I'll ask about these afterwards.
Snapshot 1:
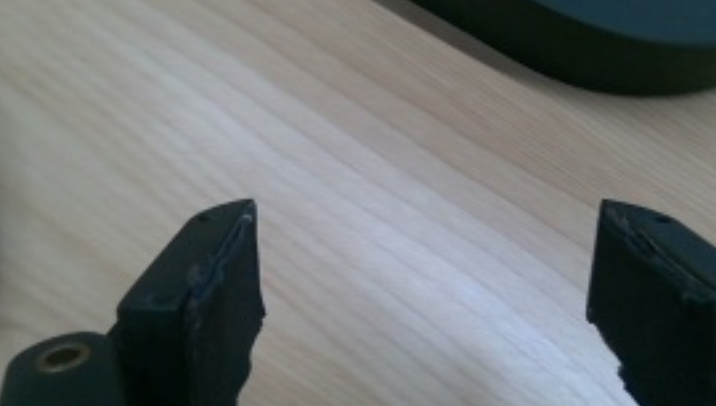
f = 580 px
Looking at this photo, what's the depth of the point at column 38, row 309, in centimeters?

17.4 centimeters

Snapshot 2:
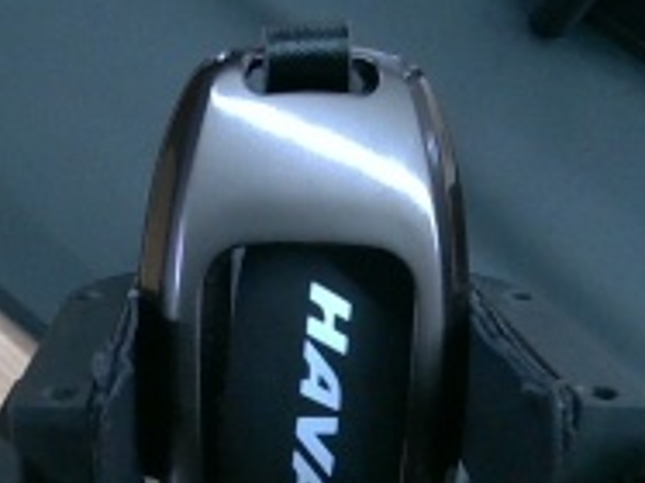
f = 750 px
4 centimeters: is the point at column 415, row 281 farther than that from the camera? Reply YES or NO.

YES

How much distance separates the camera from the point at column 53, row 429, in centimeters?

6.6 centimeters

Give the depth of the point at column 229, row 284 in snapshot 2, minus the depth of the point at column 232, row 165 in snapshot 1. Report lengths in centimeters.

-10.3 centimeters

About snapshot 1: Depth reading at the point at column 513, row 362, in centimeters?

16.2 centimeters

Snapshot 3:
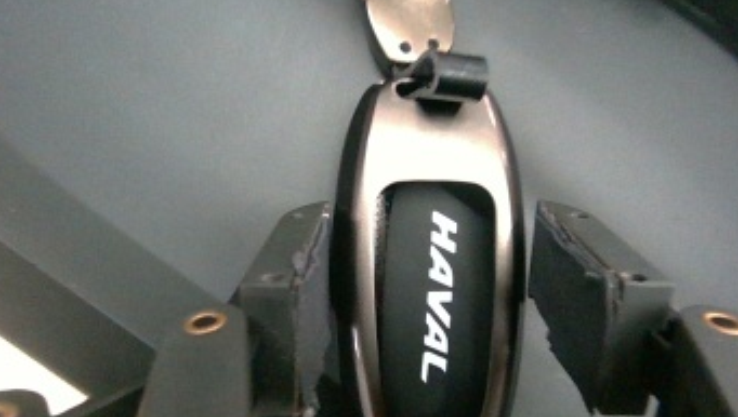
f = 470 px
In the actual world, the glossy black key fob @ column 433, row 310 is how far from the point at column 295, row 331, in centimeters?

2.9 centimeters

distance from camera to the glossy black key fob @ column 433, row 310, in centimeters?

8.7 centimeters

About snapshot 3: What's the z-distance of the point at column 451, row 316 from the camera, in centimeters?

8.7 centimeters

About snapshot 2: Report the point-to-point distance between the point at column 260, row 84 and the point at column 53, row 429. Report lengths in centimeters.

4.6 centimeters

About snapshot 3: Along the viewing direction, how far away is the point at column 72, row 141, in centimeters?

11.5 centimeters

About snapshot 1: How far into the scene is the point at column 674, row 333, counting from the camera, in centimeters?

7.4 centimeters

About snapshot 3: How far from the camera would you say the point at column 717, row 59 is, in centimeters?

12.2 centimeters

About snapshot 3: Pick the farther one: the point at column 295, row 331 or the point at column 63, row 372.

the point at column 63, row 372

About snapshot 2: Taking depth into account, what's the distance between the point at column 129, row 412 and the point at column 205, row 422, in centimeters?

1.0 centimeters

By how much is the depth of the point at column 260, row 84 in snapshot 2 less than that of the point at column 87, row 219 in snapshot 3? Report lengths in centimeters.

2.5 centimeters

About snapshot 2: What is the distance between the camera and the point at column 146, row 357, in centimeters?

8.7 centimeters

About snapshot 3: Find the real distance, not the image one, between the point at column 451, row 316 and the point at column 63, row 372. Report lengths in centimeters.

8.9 centimeters

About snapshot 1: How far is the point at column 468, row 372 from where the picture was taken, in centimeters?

16.1 centimeters

